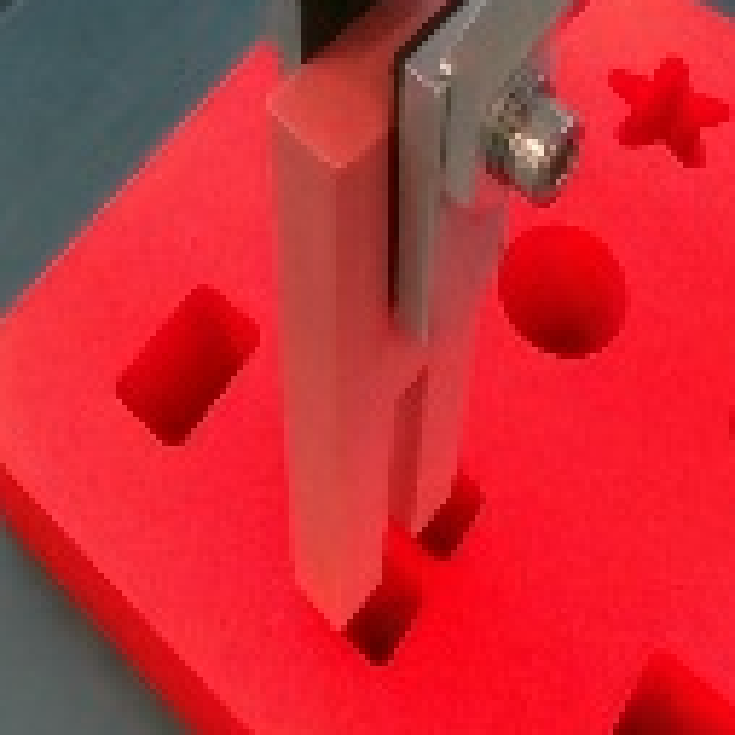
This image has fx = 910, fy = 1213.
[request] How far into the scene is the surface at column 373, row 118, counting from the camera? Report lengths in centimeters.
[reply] I'd say 12 centimeters.
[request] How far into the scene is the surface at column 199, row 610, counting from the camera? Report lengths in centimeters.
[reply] I'd say 20 centimeters.
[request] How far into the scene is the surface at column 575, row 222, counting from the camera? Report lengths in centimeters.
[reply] I'd say 26 centimeters.
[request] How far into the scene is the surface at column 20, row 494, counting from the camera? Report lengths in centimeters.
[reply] I'd say 23 centimeters.
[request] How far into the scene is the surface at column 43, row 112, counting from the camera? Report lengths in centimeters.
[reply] I'd say 35 centimeters.
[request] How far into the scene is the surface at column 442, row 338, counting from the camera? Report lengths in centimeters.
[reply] I'd say 17 centimeters.
